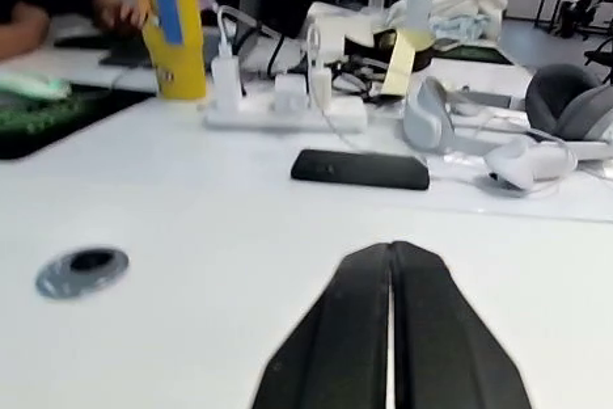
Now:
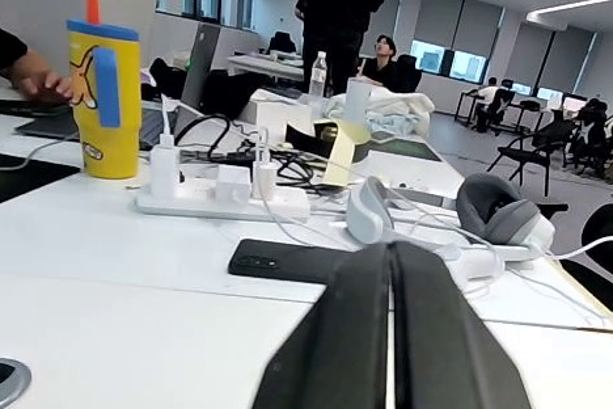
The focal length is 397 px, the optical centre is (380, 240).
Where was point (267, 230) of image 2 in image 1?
[327, 140]
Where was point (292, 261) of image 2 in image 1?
[351, 168]
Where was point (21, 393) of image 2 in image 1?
[121, 273]
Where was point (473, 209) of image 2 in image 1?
[544, 106]
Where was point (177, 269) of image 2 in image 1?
[244, 175]
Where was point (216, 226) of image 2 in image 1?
[279, 138]
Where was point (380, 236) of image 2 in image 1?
[439, 140]
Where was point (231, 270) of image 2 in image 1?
[294, 177]
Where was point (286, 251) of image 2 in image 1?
[345, 159]
